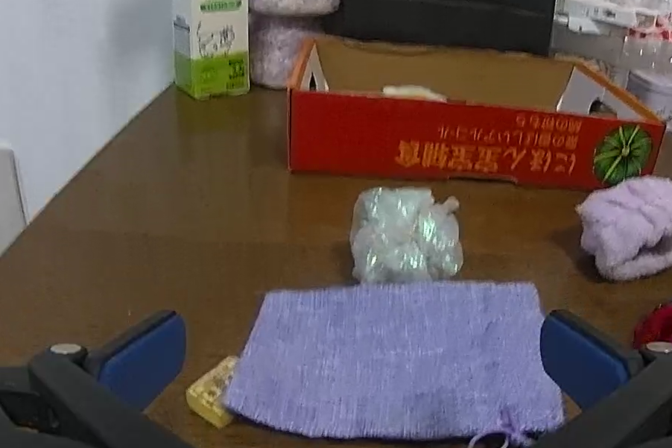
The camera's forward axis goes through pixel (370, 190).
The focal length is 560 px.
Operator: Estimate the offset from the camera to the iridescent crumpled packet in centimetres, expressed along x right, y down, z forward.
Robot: 2.2, 2.9, 28.5
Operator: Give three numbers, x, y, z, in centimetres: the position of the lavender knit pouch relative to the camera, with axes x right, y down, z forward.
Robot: 1.4, 8.3, 24.5
